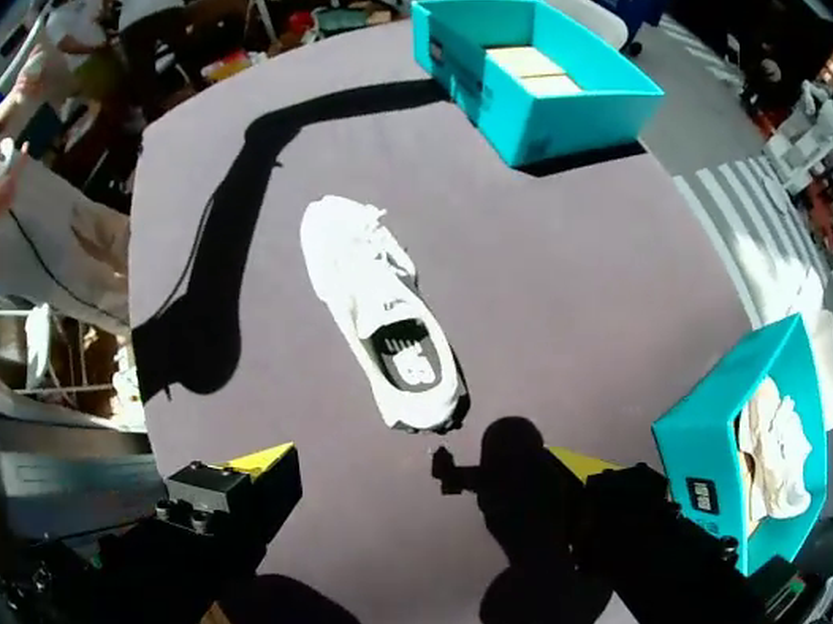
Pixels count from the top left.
Side to side, the width of the shoe is about 78mm.
The depth of the shoe is 278mm.
